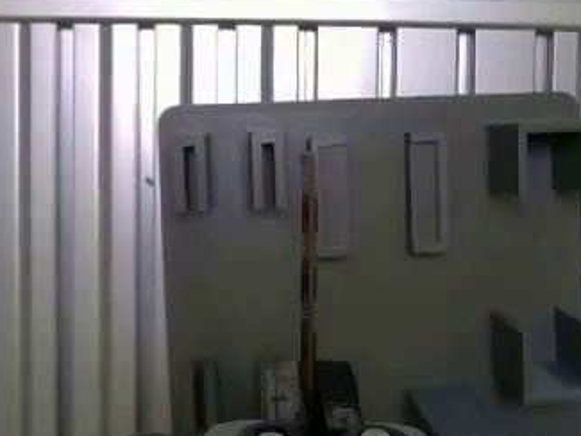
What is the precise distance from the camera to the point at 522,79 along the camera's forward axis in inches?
13.91

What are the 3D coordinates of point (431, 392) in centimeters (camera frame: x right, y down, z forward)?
(6.8, 8.4, 35.5)

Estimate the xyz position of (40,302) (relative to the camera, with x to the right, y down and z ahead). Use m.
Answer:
(-0.124, 0.042, 0.346)

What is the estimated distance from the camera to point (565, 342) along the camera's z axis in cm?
35.3

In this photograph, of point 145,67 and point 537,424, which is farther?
point 537,424

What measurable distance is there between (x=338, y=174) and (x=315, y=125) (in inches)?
1.02

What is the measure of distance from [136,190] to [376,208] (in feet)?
0.385

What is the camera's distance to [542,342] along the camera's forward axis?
1.187 feet

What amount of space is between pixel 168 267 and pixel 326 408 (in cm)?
21.5

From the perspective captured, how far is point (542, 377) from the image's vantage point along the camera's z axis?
13.64 inches

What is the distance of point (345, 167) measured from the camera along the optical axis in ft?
1.106

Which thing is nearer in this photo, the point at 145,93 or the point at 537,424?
the point at 145,93

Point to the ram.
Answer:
(310, 270)

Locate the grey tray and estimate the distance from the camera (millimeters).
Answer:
(390, 324), 355 millimeters

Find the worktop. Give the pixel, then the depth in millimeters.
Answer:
(34, 270), 345 millimeters

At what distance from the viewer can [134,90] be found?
340 millimetres

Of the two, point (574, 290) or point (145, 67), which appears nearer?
point (145, 67)

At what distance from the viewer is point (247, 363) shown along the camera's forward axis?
0.351m

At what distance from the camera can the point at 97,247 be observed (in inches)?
13.63

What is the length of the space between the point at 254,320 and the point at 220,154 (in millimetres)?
83
